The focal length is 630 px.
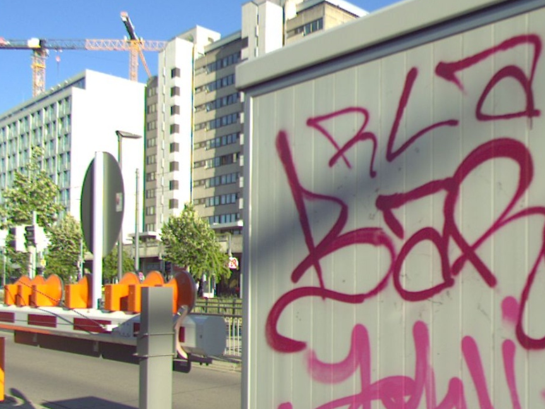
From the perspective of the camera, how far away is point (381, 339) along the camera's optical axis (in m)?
8.53

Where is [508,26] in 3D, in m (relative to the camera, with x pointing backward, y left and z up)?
(-1.41, -0.54, 0.39)

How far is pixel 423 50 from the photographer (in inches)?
66.9

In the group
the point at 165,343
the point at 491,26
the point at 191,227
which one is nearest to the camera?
the point at 491,26

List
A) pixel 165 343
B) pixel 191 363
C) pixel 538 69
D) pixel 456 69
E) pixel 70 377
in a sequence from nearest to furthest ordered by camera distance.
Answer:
pixel 538 69, pixel 456 69, pixel 70 377, pixel 191 363, pixel 165 343

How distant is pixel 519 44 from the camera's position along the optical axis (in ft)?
4.59

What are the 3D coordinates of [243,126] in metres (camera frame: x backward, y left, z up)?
(-2.33, 0.09, 0.26)

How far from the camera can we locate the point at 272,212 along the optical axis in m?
2.00

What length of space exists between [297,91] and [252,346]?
1208 cm

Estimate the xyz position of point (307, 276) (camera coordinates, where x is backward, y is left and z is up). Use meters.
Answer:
(-2.05, -0.11, -0.23)

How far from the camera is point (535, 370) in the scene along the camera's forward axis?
341 inches

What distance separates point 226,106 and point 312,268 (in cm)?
74

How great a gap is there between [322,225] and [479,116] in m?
0.53

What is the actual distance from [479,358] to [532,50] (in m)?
7.97

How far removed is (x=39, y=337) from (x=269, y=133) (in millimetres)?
16765

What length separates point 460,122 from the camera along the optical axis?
1540 millimetres

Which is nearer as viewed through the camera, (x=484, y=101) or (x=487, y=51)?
(x=487, y=51)

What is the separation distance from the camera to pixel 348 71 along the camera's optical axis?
183 centimetres

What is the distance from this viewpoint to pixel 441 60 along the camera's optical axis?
5.32ft

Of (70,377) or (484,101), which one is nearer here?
(484,101)

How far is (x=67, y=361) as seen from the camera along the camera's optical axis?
478 inches

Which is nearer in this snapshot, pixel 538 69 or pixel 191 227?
pixel 538 69

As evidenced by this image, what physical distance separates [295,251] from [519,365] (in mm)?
7993
